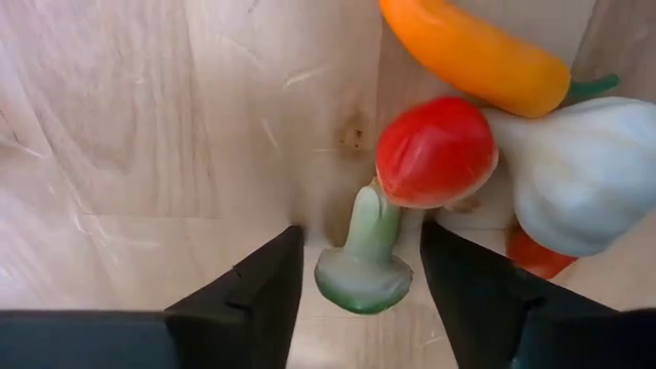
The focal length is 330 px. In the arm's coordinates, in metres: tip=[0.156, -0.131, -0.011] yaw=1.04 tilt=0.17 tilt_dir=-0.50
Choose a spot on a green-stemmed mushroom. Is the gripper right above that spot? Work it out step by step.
Green-stemmed mushroom: pixel (363, 277)
Spot straight below the gripper: (361, 245)
Gap right in the image ~ -0.002 m
Gap up in the image ~ 0.006 m, after correcting for the viewing angle (in raw pixels, the point is below the landing spot)
Image right, in the arm's axes = (cos(yaw), sin(yaw)) = (cos(1.04), sin(1.04)) = (0.506, 0.862)
Image up, in the arm's axes = (-sin(yaw), cos(yaw)) = (-0.862, 0.506)
Move = gap right * image right + gap up * image up = -0.002 * (0.506, 0.862) + 0.006 * (-0.862, 0.506) = (-0.006, 0.001) m
Target = tip + move = (0.156, -0.131) + (-0.006, 0.001) = (0.150, -0.130) m
Distance to move = sqrt((-0.006)**2 + 0.001**2) = 0.006 m
Lined up (within 0.02 m)? 0.006 < 0.02, so yes
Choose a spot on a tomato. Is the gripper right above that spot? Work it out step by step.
Tomato: pixel (436, 150)
Spot straight below the gripper: (361, 245)
Gap right in the image ~ 0.011 m
Gap up in the image ~ 0.044 m
Image right, in the arm's axes = (cos(yaw), sin(yaw)) = (cos(1.04), sin(1.04)) = (0.506, 0.862)
Image up, in the arm's axes = (-sin(yaw), cos(yaw)) = (-0.862, 0.506)
Move = gap right * image right + gap up * image up = 0.011 * (0.506, 0.862) + 0.044 * (-0.862, 0.506) = (-0.032, 0.032) m
Target = tip + move = (0.156, -0.131) + (-0.032, 0.032) = (0.124, -0.099) m
Distance to move = sqrt((-0.032)**2 + 0.032**2) = 0.045 m
Lined up (within 0.02 m)? 0.045 >= 0.02, so no
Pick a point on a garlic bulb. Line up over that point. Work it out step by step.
Garlic bulb: pixel (579, 153)
Spot straight below the gripper: (361, 245)
Gap right in the image ~ 0.039 m
Gap up in the image ~ 0.045 m
Image right, in the arm's axes = (cos(yaw), sin(yaw)) = (cos(1.04), sin(1.04)) = (0.506, 0.862)
Image up, in the arm's axes = (-sin(yaw), cos(yaw)) = (-0.862, 0.506)
Move = gap right * image right + gap up * image up = 0.039 * (0.506, 0.862) + 0.045 * (-0.862, 0.506) = (-0.019, 0.056) m
Target = tip + move = (0.156, -0.131) + (-0.019, 0.056) = (0.137, -0.075) m
Distance to move = sqrt((-0.019)**2 + 0.056**2) = 0.059 m
Already lined up (within 0.02 m)? 0.059 >= 0.02, so no
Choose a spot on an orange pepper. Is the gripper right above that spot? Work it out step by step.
Orange pepper: pixel (493, 66)
Spot straight below the gripper: (361, 245)
Gap right in the image ~ 0.023 m
Gap up in the image ~ 0.059 m
Image right, in the arm's axes = (cos(yaw), sin(yaw)) = (cos(1.04), sin(1.04)) = (0.506, 0.862)
Image up, in the arm's axes = (-sin(yaw), cos(yaw)) = (-0.862, 0.506)
Move = gap right * image right + gap up * image up = 0.023 * (0.506, 0.862) + 0.059 * (-0.862, 0.506) = (-0.039, 0.050) m
Target = tip + move = (0.156, -0.131) + (-0.039, 0.050) = (0.117, -0.081) m
Distance to move = sqrt((-0.039)**2 + 0.050**2) = 0.063 m
Lined up (within 0.02 m)? 0.063 >= 0.02, so no
